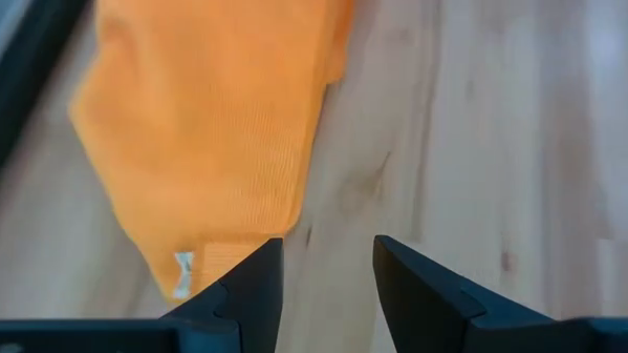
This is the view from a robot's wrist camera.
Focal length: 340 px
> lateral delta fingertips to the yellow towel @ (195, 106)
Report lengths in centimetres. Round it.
7cm to the left.
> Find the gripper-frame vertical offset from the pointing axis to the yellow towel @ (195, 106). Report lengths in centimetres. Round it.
In the end effector's frame, the vertical correction needed to align with the yellow towel @ (195, 106) is 4cm up.
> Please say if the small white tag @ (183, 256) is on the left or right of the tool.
Hmm, left.
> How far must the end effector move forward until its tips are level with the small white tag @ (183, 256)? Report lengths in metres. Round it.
About 0.05m along the axis.
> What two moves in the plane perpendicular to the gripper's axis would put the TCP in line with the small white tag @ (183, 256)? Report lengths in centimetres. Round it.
It's 7cm to the left and 3cm down in the gripper's frame.
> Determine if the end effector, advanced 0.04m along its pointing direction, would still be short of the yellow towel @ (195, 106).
Yep
